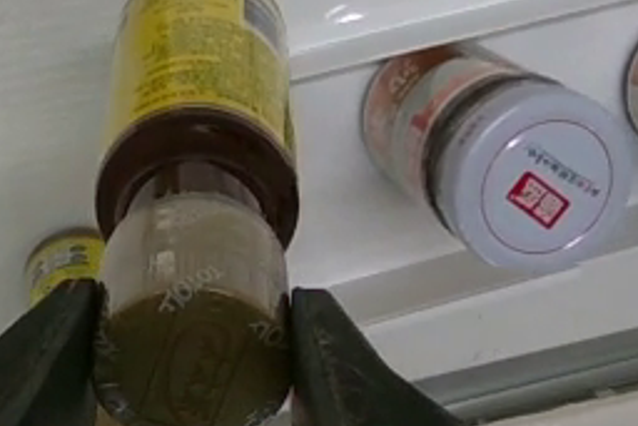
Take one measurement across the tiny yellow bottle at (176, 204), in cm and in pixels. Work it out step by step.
Actual size ≈ 3.6 cm
Edges: (98, 204), (297, 204)
Apparent size = 297 - 98 = 199 px
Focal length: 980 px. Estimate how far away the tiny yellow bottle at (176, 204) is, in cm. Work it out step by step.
Depth = focal length × actual size / apparent size = 980 × 3.6 / 199 = 17.7 cm
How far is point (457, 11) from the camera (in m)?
0.383
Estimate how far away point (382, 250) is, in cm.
41.3
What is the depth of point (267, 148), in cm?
17.3
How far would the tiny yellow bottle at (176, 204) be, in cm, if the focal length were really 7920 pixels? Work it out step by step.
Depth = focal length × actual size / apparent size = 7920 × 3.6 / 199 = 143.3 cm
